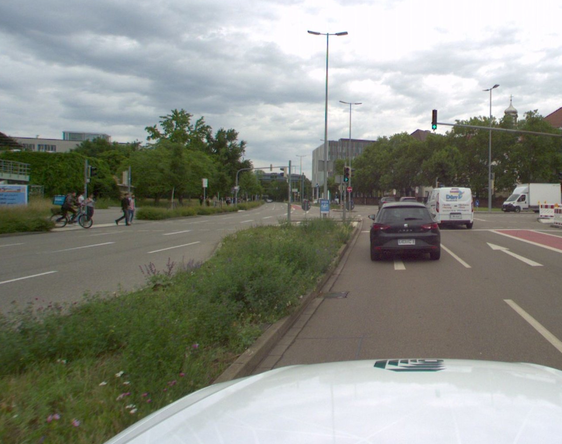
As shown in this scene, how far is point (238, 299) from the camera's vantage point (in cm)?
558

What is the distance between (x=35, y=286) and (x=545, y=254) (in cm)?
1083

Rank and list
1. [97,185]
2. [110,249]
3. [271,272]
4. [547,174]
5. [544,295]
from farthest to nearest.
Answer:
[547,174]
[97,185]
[110,249]
[544,295]
[271,272]

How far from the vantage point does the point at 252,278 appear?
5659 millimetres

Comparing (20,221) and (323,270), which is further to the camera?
(20,221)

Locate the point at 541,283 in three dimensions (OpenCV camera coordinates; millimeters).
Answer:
(4657, 1128, 6783)

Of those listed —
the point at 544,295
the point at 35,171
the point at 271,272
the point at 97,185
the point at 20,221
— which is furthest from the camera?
the point at 97,185

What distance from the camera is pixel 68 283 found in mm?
8745

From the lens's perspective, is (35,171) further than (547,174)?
No

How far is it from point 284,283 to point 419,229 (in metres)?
4.44

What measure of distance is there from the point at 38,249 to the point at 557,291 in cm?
1511

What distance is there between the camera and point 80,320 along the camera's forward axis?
444cm

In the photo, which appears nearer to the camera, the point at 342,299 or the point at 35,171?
the point at 342,299

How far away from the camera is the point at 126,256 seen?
12.8 m

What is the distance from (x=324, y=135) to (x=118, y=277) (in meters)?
20.8

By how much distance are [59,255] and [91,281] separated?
226 inches

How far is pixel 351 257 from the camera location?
11325 millimetres

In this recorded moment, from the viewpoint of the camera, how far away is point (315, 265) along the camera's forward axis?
7.40 metres

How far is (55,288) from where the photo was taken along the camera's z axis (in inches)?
327

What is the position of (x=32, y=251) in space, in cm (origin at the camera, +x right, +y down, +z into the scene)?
(-686, 79, 1525)

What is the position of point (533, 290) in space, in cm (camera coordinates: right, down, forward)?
(413, 116, 624)

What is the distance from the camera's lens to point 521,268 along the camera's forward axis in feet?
27.2

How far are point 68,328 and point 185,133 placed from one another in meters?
67.6
